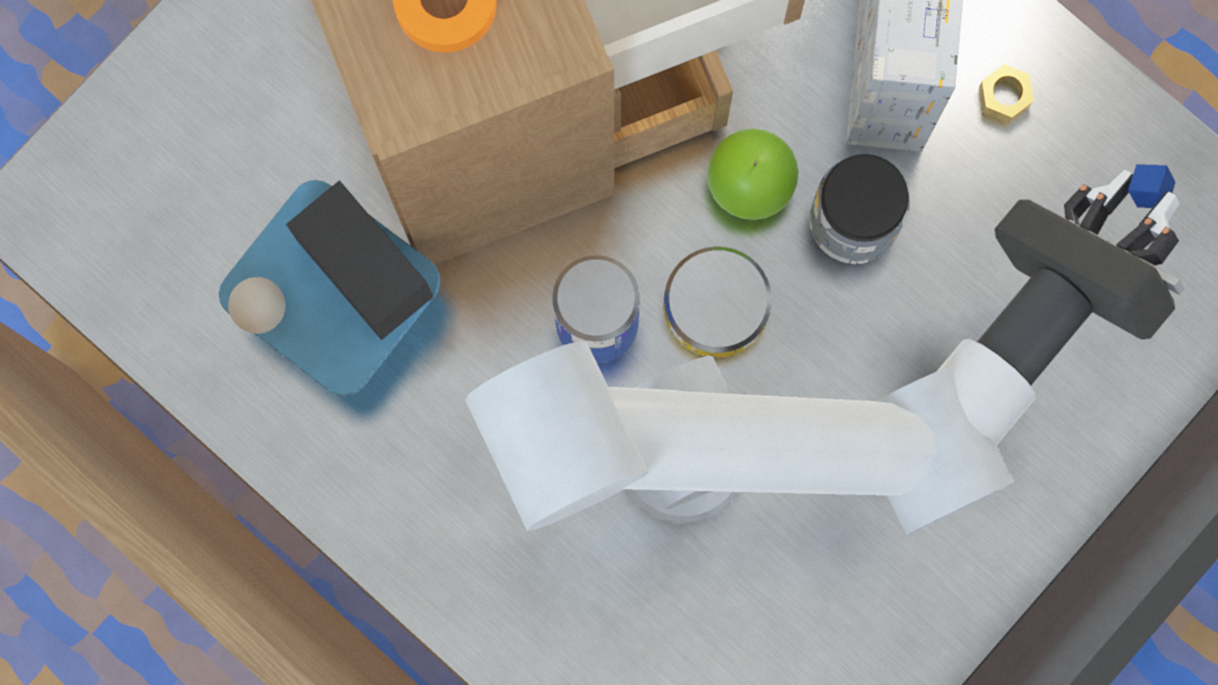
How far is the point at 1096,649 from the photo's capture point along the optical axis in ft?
5.66

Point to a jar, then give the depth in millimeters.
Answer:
(859, 208), 1960 millimeters

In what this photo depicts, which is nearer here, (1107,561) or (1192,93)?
(1107,561)

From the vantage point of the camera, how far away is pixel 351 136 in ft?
6.78

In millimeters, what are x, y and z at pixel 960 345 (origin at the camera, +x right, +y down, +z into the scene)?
(229, 2, 1671)

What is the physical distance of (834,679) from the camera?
2.00 m

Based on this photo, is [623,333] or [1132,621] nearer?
[1132,621]

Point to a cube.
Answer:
(1150, 184)

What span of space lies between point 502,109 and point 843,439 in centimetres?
31.2

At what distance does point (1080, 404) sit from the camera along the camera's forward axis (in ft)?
6.67

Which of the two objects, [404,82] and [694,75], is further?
[694,75]

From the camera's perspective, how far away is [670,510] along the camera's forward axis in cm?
198.7

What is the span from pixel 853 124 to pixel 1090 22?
0.83 meters

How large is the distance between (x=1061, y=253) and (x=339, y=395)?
58.7 cm

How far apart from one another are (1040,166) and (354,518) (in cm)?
61.7

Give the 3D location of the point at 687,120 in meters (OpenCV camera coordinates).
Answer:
(0.061, -0.172, 1.988)

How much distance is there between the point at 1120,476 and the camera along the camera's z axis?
2025mm

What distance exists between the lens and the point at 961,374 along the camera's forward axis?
1.65 meters

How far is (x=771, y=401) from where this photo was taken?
1568mm
